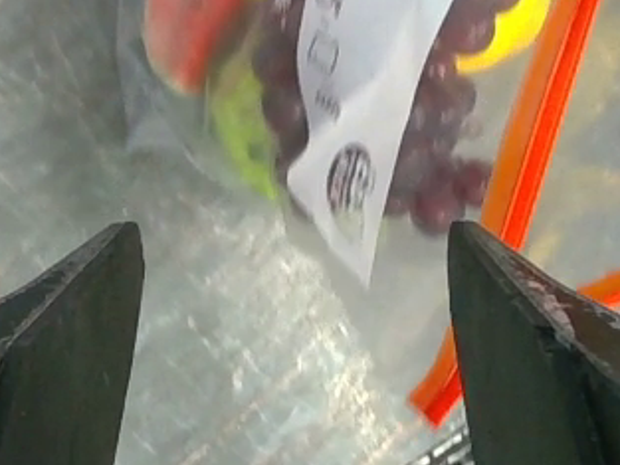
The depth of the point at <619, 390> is 7.3 centimetres.
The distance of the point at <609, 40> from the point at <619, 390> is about 41.3 centimetres.
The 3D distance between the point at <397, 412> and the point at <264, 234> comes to 11.5 centimetres.
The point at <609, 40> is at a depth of 43.9 centimetres.
